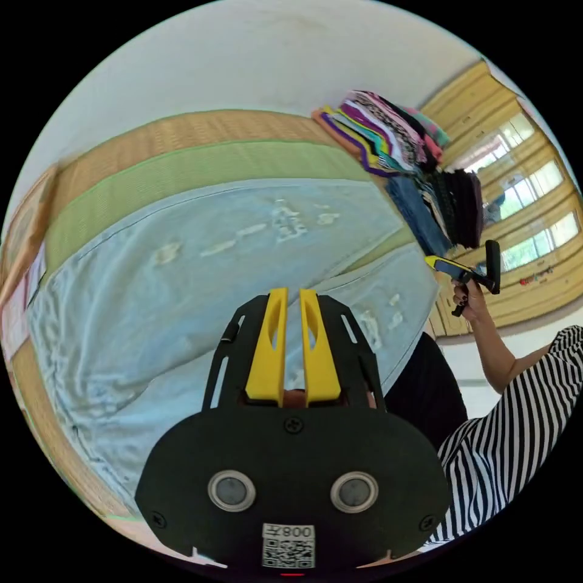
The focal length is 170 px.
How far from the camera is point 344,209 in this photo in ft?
1.392

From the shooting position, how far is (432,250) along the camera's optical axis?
0.554 m

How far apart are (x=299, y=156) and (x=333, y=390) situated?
0.599 m

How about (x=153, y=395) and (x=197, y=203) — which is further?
(x=197, y=203)

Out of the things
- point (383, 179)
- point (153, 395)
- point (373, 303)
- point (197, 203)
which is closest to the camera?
point (153, 395)

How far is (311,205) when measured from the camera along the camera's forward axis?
0.378m

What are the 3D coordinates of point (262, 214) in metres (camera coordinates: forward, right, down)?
(0.317, -0.064, -0.166)

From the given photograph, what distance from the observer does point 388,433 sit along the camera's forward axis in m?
0.042

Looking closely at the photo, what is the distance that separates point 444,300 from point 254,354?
1934 mm

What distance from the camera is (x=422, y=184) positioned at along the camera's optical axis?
0.735 meters

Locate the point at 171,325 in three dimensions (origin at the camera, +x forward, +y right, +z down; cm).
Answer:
(21.3, -18.2, 4.2)

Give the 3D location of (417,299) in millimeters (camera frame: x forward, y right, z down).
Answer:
(453, 385, 7)

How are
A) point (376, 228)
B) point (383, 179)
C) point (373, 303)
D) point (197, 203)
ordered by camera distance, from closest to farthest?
point (197, 203) < point (373, 303) < point (376, 228) < point (383, 179)

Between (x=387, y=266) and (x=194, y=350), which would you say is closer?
(x=194, y=350)

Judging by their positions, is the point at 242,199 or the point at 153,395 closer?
the point at 153,395

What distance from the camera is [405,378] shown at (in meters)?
0.360

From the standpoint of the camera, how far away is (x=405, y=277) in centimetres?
45.4

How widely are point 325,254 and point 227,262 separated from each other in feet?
0.653

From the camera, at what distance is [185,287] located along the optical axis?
0.234 metres

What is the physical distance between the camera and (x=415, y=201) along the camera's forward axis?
1.969ft

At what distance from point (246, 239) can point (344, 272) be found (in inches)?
8.42

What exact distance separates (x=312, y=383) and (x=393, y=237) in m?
0.586

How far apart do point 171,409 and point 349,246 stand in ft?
1.535
